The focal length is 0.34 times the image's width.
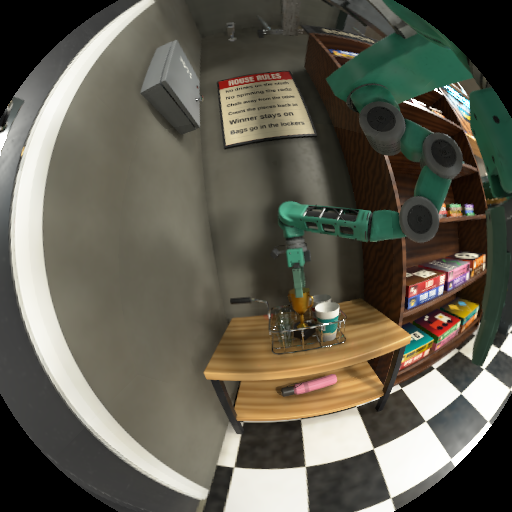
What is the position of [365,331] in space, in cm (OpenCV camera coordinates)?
(38.4, 26.5, 49.2)

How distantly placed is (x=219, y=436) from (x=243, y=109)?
160.0 centimetres

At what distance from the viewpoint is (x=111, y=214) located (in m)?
0.258

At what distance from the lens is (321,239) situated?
80.3cm

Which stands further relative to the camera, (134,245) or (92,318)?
(134,245)

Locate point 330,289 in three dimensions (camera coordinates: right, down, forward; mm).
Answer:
(377, 170, 821)

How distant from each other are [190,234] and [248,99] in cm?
86.9

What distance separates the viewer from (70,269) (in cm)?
15.8

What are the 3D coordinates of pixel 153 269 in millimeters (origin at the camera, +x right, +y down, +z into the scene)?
(-256, 34, 385)

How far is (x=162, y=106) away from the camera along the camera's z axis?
0.369 metres

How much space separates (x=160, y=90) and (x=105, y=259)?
503 mm

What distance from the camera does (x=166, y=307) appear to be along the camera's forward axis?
41.1 cm

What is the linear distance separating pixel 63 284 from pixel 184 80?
735 millimetres

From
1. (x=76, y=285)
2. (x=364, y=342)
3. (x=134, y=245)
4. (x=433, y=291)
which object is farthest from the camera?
(x=433, y=291)

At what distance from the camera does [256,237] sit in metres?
0.831

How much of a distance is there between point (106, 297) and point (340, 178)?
0.998 m

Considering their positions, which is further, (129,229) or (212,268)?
(212,268)

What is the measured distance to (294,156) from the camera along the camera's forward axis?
30.46 inches

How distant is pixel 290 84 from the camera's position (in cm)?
69.9

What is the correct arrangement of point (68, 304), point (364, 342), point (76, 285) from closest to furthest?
point (68, 304) → point (76, 285) → point (364, 342)

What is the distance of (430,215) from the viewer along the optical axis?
22.4 centimetres

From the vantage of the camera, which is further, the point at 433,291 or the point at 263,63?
the point at 263,63

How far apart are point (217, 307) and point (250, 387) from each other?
1.391 ft
